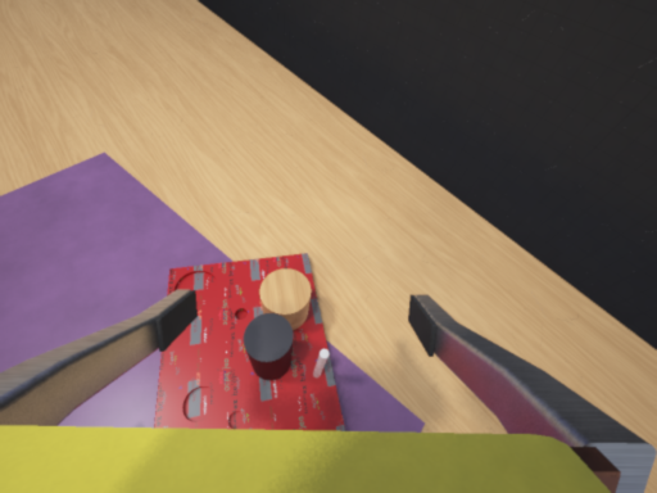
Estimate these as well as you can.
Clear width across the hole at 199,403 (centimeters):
2.6 cm
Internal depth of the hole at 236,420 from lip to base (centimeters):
0.4 cm
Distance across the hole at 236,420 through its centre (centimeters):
1.3 cm
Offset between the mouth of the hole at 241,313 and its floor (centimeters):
0.8 cm
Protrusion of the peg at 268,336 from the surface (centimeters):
6.5 cm
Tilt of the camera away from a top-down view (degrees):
36 deg
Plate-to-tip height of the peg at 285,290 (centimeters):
4.3 cm
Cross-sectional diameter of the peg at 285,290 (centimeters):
4.5 cm
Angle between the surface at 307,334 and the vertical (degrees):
90 deg
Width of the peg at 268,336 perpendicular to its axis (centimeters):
3.6 cm
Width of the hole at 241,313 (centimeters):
1.2 cm
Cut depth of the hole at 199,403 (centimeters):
0.4 cm
